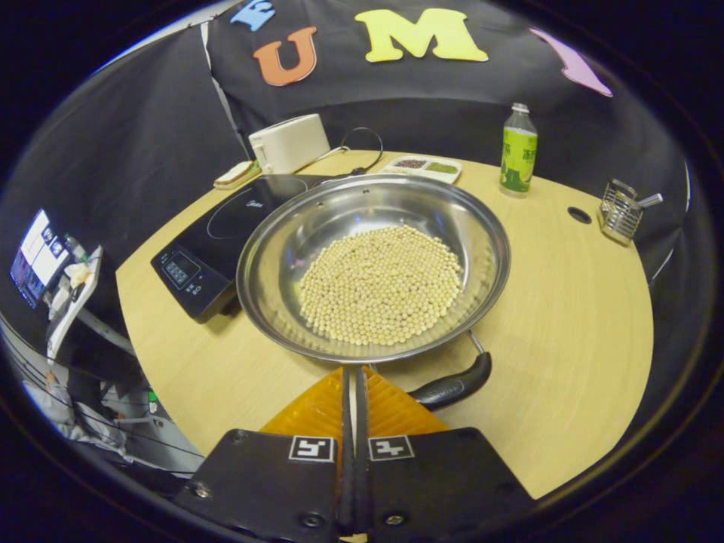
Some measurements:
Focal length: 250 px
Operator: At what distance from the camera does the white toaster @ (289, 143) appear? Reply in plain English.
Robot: Close to 526 millimetres.
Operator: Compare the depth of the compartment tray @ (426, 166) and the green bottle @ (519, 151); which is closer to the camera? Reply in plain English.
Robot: Going with the green bottle.
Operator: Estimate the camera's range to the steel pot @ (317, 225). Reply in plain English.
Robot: 313 millimetres from the camera.
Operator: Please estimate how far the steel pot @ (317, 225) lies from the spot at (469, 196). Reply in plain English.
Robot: Around 198 millimetres, point to point.
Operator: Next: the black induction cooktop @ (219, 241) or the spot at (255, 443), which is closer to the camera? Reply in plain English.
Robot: I'd say the spot at (255, 443).
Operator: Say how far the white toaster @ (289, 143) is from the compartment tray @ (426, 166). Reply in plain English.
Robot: ~353 millimetres
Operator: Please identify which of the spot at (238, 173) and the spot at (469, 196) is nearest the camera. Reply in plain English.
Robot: The spot at (469, 196) is nearer.
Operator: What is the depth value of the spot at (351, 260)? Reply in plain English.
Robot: I'd say 292 millimetres.
